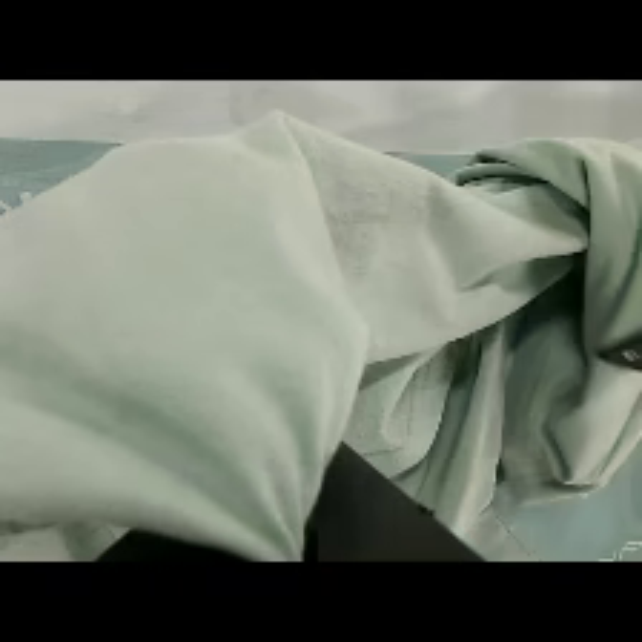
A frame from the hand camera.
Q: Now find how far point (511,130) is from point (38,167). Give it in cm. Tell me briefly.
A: The actual distance between point (38,167) and point (511,130) is close to 22.0 cm.
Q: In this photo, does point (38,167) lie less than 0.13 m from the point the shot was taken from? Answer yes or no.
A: no
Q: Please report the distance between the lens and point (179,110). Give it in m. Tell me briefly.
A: Point (179,110) has a depth from the camera of 0.222 m.
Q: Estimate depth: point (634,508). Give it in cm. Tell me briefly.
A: The depth of point (634,508) is 43.9 cm.
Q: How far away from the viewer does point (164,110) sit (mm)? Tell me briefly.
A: From the lens, point (164,110) is about 219 mm away.
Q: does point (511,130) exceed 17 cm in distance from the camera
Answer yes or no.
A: yes
